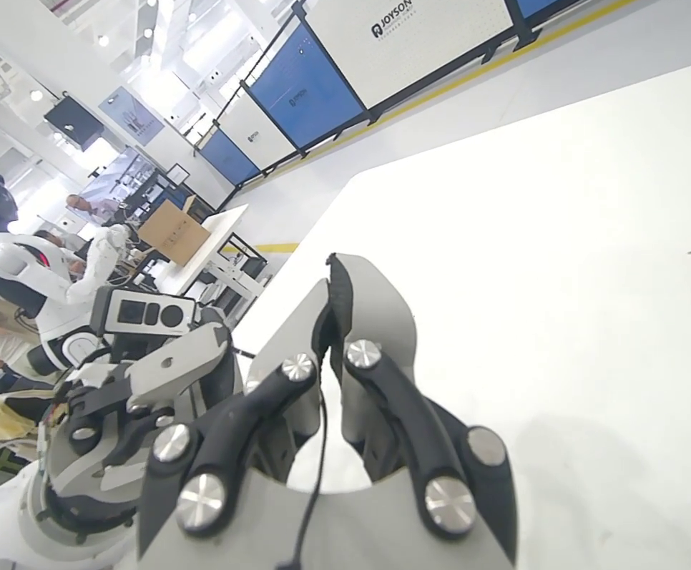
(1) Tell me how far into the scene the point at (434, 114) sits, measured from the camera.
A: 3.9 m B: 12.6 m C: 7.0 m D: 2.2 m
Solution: D
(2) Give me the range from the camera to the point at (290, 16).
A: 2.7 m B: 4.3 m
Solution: A
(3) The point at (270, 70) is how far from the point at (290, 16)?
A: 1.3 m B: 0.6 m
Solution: B
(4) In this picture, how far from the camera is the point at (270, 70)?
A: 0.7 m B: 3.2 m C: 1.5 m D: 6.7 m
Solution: B
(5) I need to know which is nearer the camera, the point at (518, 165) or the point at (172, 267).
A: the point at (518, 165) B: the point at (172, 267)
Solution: A
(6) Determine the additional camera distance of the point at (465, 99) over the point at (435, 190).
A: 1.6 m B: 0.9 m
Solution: A
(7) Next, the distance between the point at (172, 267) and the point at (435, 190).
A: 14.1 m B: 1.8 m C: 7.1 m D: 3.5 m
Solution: B
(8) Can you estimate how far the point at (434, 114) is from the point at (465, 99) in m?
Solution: 0.2 m
